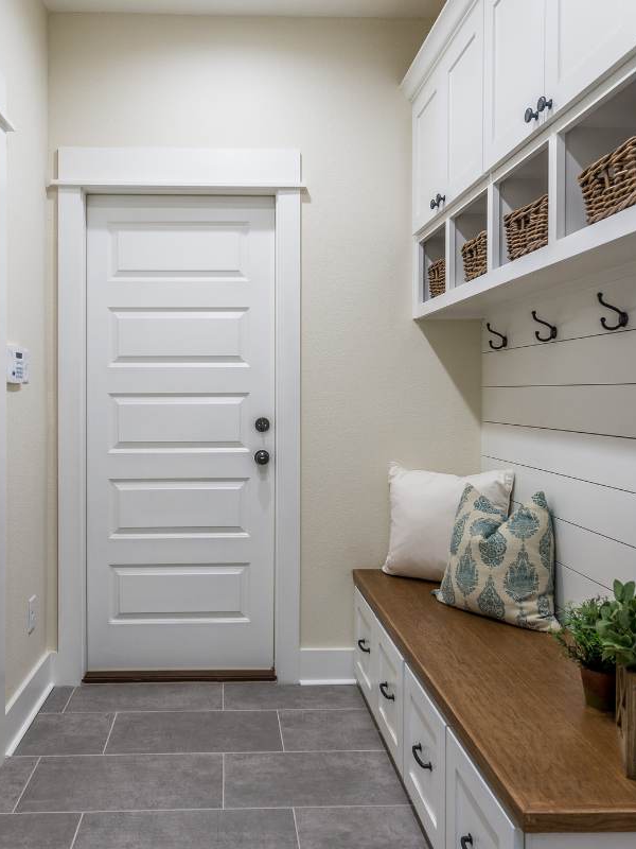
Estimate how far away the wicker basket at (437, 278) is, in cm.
265.4
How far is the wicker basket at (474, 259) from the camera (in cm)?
220.7
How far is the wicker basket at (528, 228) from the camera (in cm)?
178.9
